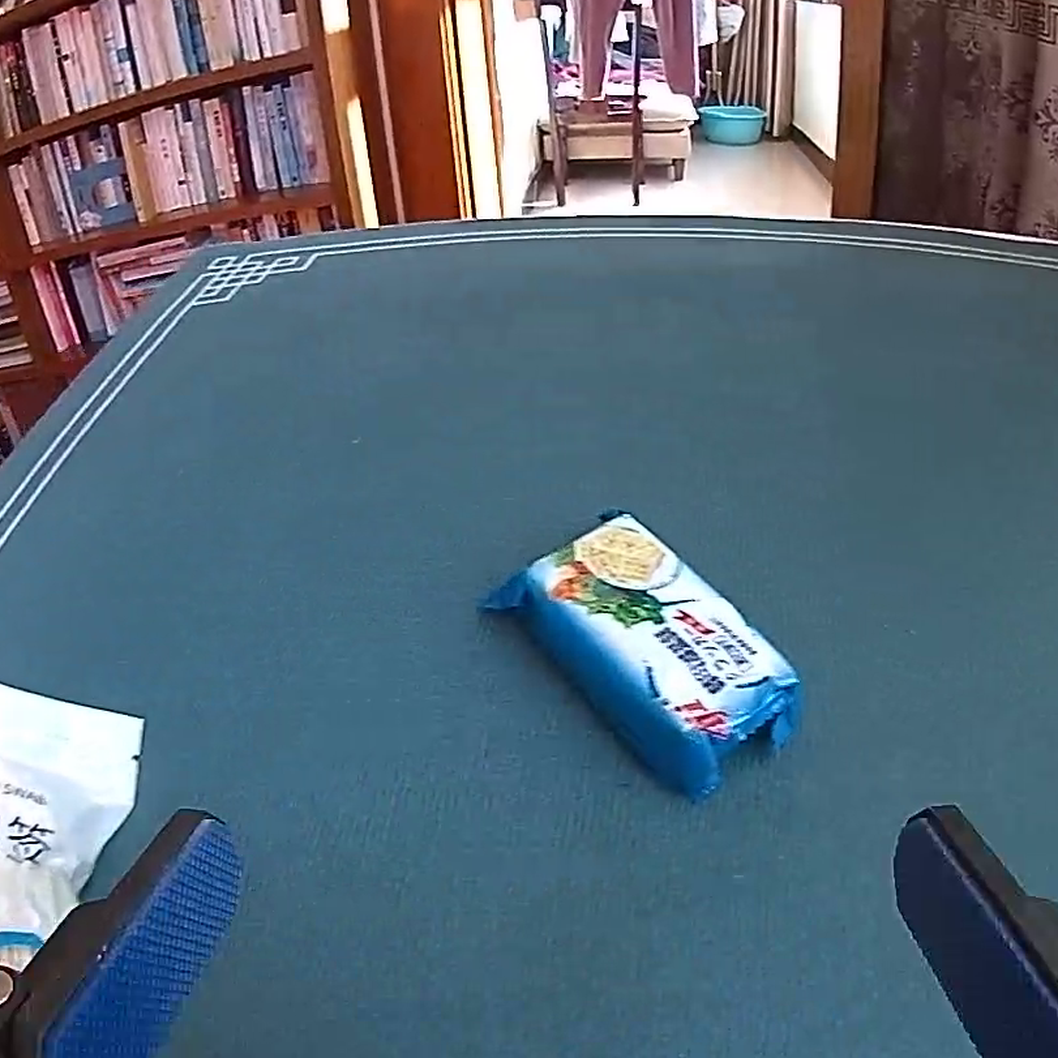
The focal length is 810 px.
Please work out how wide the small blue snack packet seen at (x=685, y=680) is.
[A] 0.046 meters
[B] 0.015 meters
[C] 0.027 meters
[A]
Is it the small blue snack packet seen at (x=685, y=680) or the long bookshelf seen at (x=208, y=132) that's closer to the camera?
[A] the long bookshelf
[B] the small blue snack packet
[B]
